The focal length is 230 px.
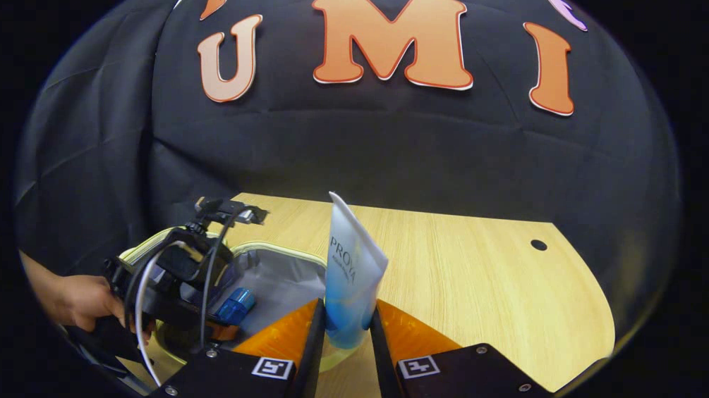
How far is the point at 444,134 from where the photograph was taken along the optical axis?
1.530ft

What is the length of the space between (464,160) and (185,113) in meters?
0.872

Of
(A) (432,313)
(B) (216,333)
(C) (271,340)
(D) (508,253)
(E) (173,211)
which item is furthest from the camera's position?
(E) (173,211)

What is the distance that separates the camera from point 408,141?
498 mm

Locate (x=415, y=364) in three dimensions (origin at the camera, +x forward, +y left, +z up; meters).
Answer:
(0.061, -0.024, -0.070)

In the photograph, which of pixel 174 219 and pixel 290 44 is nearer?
pixel 290 44

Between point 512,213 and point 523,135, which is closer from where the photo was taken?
point 523,135

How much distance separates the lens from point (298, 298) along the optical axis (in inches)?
13.47

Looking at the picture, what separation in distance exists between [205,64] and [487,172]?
0.878 metres

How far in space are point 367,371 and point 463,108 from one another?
0.565m

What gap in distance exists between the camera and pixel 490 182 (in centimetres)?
50.2

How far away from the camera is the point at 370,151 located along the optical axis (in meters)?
0.535

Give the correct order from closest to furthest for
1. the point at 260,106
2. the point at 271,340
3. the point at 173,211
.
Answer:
1. the point at 271,340
2. the point at 260,106
3. the point at 173,211

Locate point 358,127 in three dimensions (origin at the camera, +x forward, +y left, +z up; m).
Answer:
(0.506, -0.011, 0.190)

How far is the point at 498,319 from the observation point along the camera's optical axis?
0.897 ft

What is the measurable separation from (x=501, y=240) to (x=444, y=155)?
0.284 meters

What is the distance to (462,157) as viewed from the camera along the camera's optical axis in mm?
485

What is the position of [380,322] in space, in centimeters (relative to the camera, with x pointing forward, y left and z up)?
(10.7, -1.5, -7.6)

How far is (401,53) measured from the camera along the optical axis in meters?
0.380

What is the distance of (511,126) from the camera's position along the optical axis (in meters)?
0.406

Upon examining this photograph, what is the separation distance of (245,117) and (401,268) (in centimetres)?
58.4

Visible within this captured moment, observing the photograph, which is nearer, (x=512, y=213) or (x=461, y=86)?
(x=461, y=86)

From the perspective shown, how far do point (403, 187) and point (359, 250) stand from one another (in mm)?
494
